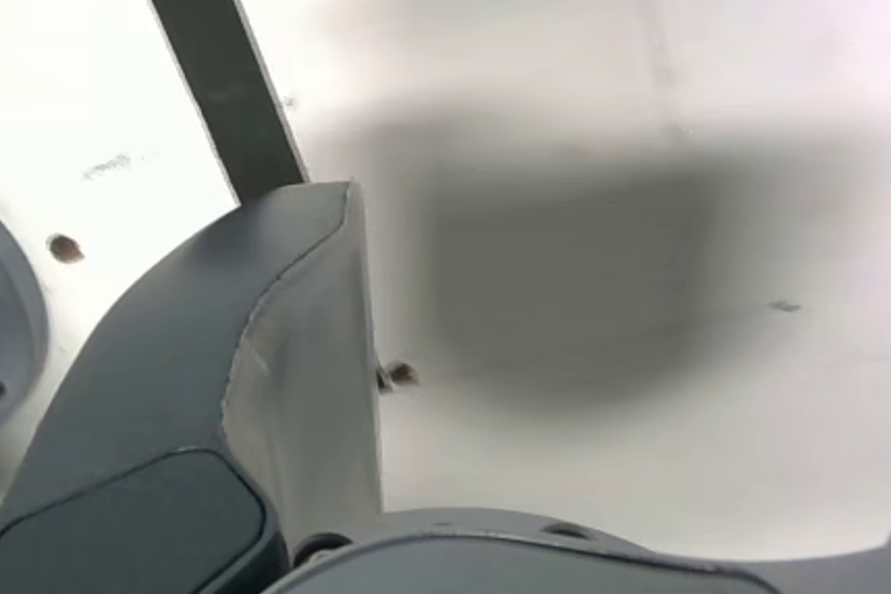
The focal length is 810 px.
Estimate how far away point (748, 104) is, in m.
0.20
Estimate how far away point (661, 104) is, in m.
0.20
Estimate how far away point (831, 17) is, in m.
0.19
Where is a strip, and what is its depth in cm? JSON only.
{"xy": [206, 36], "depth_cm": 19.5}
